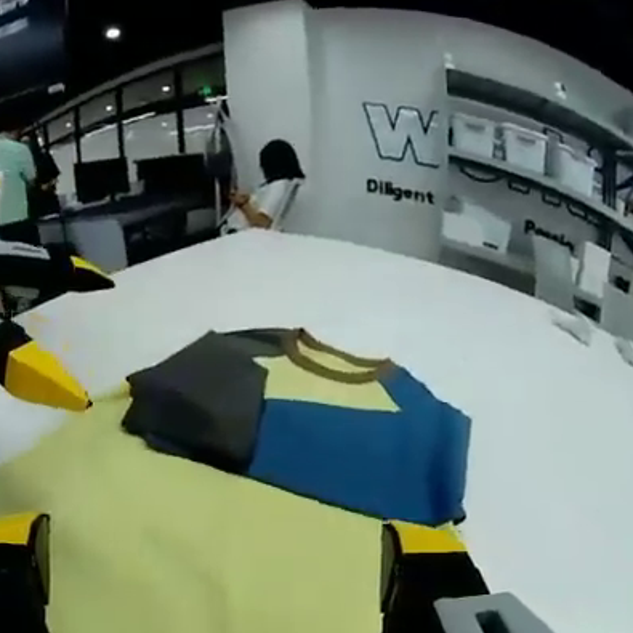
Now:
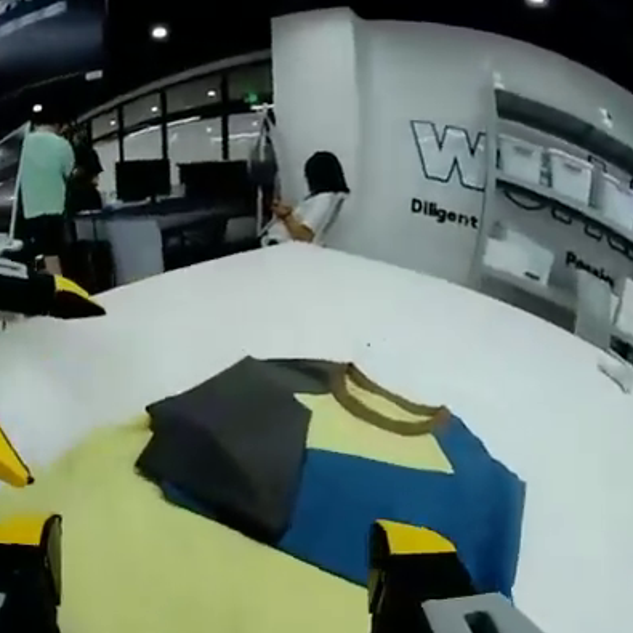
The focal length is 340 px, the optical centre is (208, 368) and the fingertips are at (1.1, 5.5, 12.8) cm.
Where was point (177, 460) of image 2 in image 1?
[155, 417]
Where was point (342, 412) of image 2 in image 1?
[296, 369]
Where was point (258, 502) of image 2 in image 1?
[227, 443]
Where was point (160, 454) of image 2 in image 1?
[141, 413]
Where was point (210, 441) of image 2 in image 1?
[183, 400]
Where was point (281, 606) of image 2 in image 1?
[253, 522]
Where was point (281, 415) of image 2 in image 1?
[242, 375]
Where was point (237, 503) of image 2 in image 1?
[210, 446]
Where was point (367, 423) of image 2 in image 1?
[318, 376]
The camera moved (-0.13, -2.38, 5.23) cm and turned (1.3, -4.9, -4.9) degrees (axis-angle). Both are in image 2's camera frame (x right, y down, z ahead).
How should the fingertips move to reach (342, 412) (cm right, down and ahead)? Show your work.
Match in image 1: (296, 369)
Lens distortion: too large to triangulate
Depth by eye ≈ 31.2 cm
Right of the camera ≈ 13.1 cm
Down from the camera ≈ 4.3 cm
From the fingertips = (right, down, depth) - fingertips = (13.1, 4.3, 31.2) - (1.1, 5.5, 12.8) = (12.0, -1.2, 18.4) cm
Is that point where the fingertips would close? no
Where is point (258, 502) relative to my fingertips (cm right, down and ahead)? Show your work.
Match in image 1: (227, 443)
Lens distortion: too large to triangulate
Depth by eye ≈ 22.6 cm
Right of the camera ≈ 3.6 cm
Down from the camera ≈ 9.5 cm
From the fingertips = (right, down, depth) - fingertips = (3.6, 9.5, 22.6) - (1.1, 5.5, 12.8) = (2.5, 4.0, 9.8) cm
Is that point where the fingertips would close? no
